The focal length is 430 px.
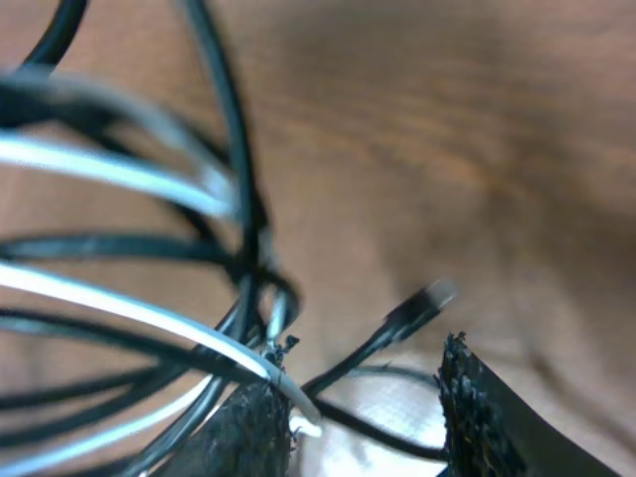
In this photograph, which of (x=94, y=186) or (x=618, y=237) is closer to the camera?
(x=618, y=237)

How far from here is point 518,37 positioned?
8.73 inches

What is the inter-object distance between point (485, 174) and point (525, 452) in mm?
175

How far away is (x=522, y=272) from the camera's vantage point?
0.641ft

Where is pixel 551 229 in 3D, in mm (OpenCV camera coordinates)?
(110, -4, 193)

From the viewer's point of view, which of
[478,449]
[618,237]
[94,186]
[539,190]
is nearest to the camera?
[478,449]

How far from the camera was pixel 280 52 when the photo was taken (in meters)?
0.32

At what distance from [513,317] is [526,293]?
0.01 m

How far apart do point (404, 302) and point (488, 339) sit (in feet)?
0.15

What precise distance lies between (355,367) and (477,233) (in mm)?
95

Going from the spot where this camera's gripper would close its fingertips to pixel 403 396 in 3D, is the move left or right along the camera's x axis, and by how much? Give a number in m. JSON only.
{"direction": "right", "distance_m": 0.036}

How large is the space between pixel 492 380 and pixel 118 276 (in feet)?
1.09

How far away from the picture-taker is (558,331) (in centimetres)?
18.2

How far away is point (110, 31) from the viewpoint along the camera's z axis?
45.1 cm

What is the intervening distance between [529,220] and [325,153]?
5.10 inches

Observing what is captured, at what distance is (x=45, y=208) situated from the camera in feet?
1.43

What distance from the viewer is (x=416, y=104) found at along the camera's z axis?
246mm

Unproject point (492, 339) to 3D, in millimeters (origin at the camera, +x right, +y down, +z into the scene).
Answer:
(82, 48, 196)

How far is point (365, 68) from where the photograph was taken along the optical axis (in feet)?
0.89

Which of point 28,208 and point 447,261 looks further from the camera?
point 28,208

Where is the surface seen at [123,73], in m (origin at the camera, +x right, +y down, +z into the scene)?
(-0.183, -0.157, 0.420)

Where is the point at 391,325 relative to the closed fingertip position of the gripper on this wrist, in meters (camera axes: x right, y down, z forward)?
(0.032, 0.011, 0.129)

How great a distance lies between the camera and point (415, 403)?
0.685 feet

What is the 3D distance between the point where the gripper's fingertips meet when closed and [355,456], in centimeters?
14.7

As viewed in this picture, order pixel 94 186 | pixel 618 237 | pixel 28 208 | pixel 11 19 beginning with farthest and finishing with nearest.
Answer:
pixel 11 19 > pixel 28 208 > pixel 94 186 > pixel 618 237

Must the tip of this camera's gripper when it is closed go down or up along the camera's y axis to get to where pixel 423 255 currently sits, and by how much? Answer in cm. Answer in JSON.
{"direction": "up", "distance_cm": 2.6}

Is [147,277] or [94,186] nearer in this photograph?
[147,277]
